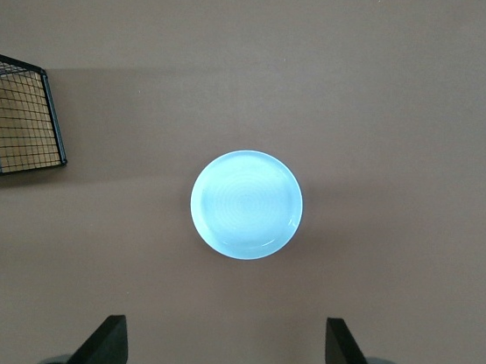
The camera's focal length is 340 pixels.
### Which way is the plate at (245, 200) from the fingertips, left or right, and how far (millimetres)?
Just about 3 mm right.

